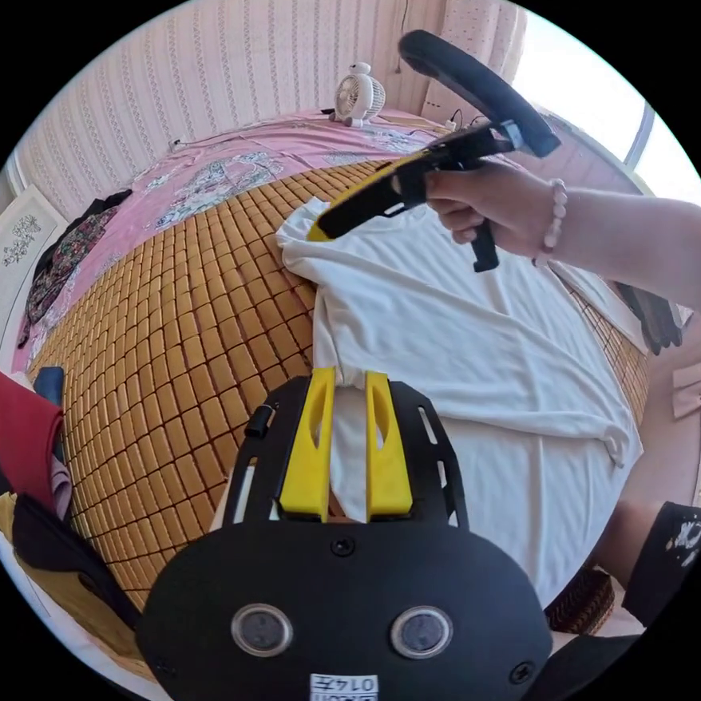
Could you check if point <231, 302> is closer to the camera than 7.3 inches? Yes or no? no
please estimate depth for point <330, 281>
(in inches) 10
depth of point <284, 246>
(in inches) 11
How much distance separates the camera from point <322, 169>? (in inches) 16
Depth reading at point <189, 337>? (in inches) 9
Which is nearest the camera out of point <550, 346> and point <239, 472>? point <239, 472>
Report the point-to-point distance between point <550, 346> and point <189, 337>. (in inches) 18
